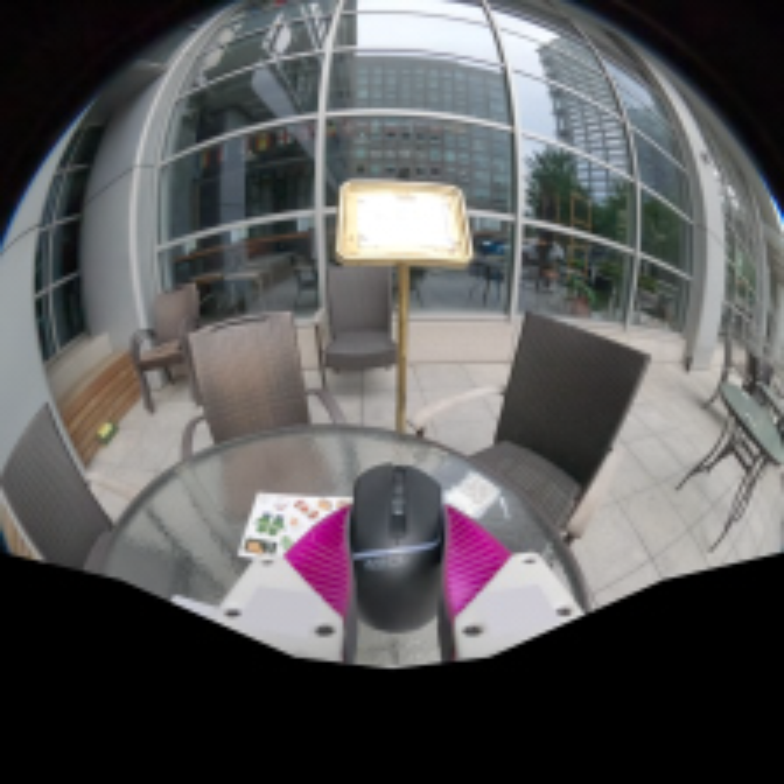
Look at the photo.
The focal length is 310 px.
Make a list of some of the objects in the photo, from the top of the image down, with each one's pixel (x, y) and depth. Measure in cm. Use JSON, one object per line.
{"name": "green tree", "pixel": [551, 176], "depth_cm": 216.3}
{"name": "green tree", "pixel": [614, 218], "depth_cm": 230.7}
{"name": "gold sign stand", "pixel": [400, 225], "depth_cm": 89.1}
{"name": "brown wicker chair", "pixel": [358, 299], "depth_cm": 238.3}
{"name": "brown wicker chair", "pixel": [176, 313], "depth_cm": 231.9}
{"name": "brown wicker chair", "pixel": [246, 372], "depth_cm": 124.2}
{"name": "brown wicker chair", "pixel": [568, 393], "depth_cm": 98.3}

